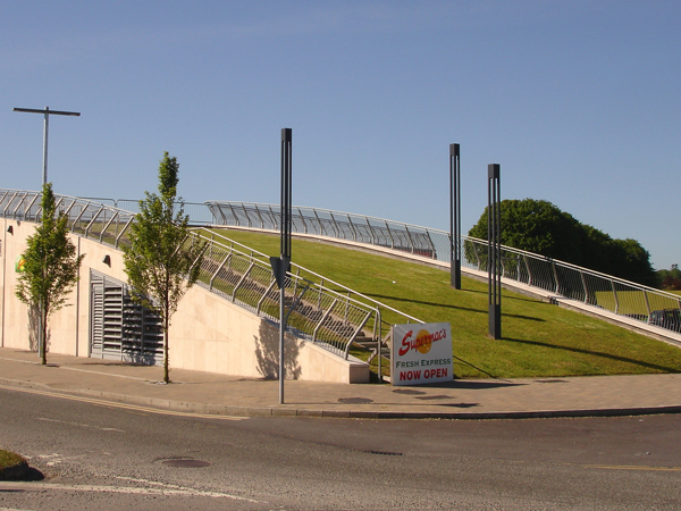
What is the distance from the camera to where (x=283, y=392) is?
500 inches

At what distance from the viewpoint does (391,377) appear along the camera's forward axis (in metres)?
15.0

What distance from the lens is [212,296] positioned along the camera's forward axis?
1888 cm

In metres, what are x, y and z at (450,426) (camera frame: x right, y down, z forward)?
(1.80, 2.80, 10.89)

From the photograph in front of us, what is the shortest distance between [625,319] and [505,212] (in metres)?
38.6

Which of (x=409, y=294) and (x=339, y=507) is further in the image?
(x=409, y=294)

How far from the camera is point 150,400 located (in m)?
13.3

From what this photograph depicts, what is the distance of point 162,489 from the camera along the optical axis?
659cm

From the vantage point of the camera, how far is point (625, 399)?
13273mm

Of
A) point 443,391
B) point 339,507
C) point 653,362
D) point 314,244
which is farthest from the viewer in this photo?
point 314,244

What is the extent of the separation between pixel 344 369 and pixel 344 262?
1282 centimetres

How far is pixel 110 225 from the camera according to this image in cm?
2359

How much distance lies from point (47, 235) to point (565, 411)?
1654 centimetres

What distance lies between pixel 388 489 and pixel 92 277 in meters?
19.6

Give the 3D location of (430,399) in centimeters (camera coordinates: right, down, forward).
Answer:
(178, 284, 1314)

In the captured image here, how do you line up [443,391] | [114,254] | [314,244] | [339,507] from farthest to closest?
[314,244] > [114,254] > [443,391] > [339,507]

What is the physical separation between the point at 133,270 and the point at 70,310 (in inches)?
383

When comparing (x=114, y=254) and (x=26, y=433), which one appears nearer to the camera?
(x=26, y=433)

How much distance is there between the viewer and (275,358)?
16.8 m

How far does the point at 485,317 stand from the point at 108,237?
13.3 metres

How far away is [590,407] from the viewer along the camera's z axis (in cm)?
1230

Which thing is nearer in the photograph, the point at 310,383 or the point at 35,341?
the point at 310,383

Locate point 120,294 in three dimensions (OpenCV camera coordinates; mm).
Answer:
(-7464, 1331, 22578)
